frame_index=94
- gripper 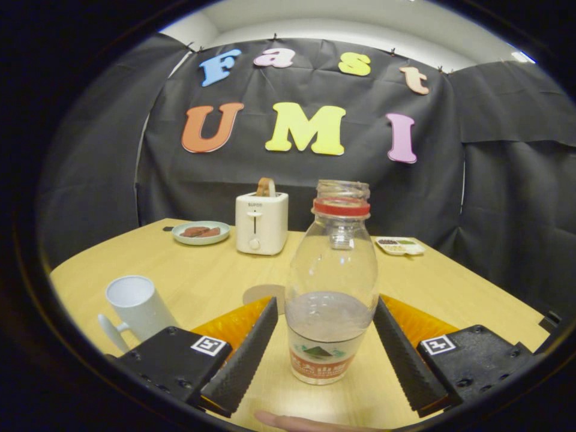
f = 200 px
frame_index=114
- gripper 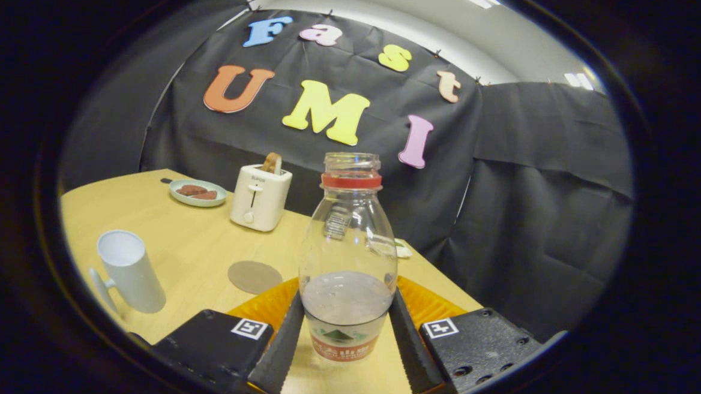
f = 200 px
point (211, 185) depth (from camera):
56 cm
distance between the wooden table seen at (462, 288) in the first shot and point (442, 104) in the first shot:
120 cm
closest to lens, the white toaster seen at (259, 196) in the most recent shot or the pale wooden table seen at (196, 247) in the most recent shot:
The pale wooden table
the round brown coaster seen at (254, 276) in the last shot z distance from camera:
25 cm
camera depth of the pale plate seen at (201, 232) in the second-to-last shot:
58 cm
